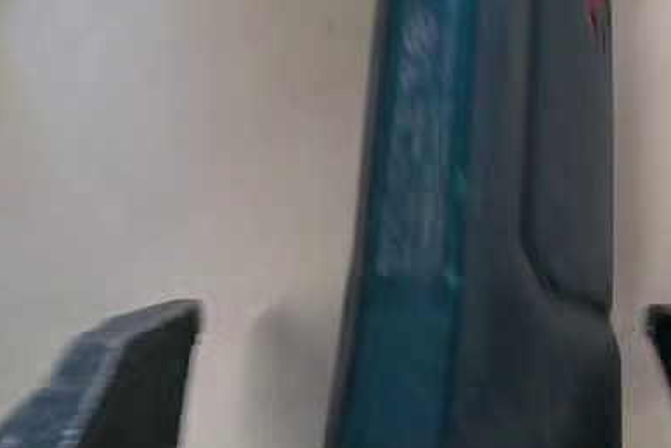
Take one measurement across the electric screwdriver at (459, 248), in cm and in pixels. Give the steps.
Actual size: about 3.3 cm
Endpoints: (354, 248), (611, 248)
Size in the image = 611 - 354 = 257 px
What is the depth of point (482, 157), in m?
0.08
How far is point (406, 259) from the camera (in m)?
0.08
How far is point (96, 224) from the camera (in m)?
0.12
